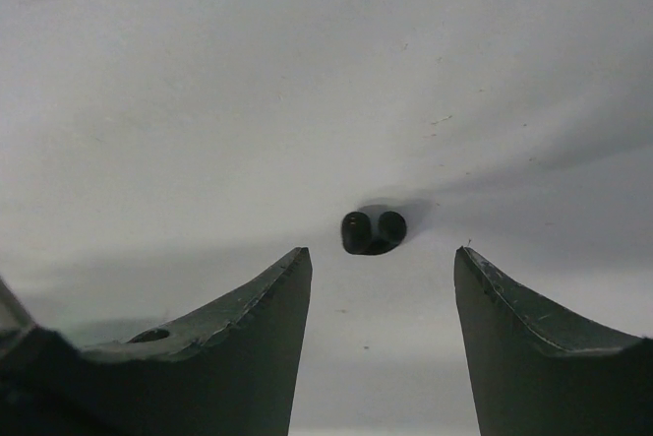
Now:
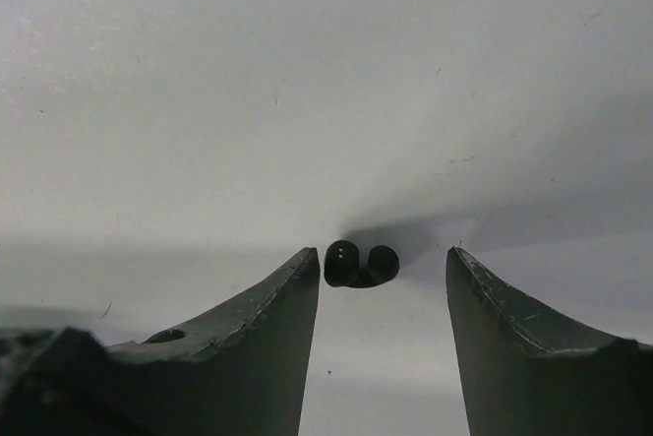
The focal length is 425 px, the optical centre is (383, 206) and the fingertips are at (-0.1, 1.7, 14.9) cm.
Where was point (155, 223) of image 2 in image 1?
[198, 224]
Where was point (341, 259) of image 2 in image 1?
[355, 226]
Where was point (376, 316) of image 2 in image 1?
[396, 282]
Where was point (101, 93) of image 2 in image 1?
[142, 116]
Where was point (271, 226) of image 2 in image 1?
[294, 209]
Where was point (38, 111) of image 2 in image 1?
[97, 141]
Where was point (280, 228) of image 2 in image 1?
[302, 210]
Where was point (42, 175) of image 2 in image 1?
[105, 196]
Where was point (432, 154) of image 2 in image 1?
[416, 120]
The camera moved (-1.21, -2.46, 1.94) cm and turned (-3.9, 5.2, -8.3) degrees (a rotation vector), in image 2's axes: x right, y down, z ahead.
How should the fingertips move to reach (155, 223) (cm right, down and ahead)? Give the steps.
Match in image 1: (198, 224)
Lens distortion: small
Corrected for the turn = (198, 224) rotated by (3.9, -5.2, 8.3) degrees = (151, 164)
Parallax in y = 164 - 223 = -59 px
Pixels from centre = 164 - 206 = -42 px
Depth = (focal length * move down - pixels from centre * move ahead) / parallax = (425 * (-2.46) - (-42) * 1.94) / (-59) = (-1045.5 - (-81.48)) / (-59) = -964.02 / (-59) = 16.3 cm
Right of the camera = (x - centre x) * depth / focal length = (155 - 383) * 16.3 / 425 = -8.7 cm
Down from the camera = (y - centre y) * depth / focal length = (223 - 206) * 16.3 / 425 = 0.7 cm
From the fingertips = (right, down, depth) - fingertips = (-8.7, 0.7, 16.3) - (-0.1, 1.7, 14.9) = (-8.6, -1.0, 1.4) cm
Between the fingers? no
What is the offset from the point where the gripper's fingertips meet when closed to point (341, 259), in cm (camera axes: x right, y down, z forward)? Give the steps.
Match in image 1: (355, 226)
Lens distortion: small
Corrected for the turn = (355, 226) rotated by (3.9, -5.2, 8.3) degrees = (316, 190)
Parallax in y = 190 - 259 = -69 px
Pixels from centre = 190 - 206 = -16 px
Depth = (focal length * move down - pixels from centre * move ahead) / parallax = (425 * (-2.46) - (-16) * 1.94) / (-69) = (-1045.5 - (-31.04)) / (-69) = -1014.46 / (-69) = 14.7 cm
Right of the camera = (x - centre x) * depth / focal length = (341 - 383) * 14.7 / 425 = -1.5 cm
Down from the camera = (y - centre y) * depth / focal length = (259 - 206) * 14.7 / 425 = 1.8 cm
From the fingertips = (right, down, depth) - fingertips = (-1.5, 1.8, 14.7) - (-0.1, 1.7, 14.9) = (-1.4, 0.1, -0.2) cm
Between the fingers? yes
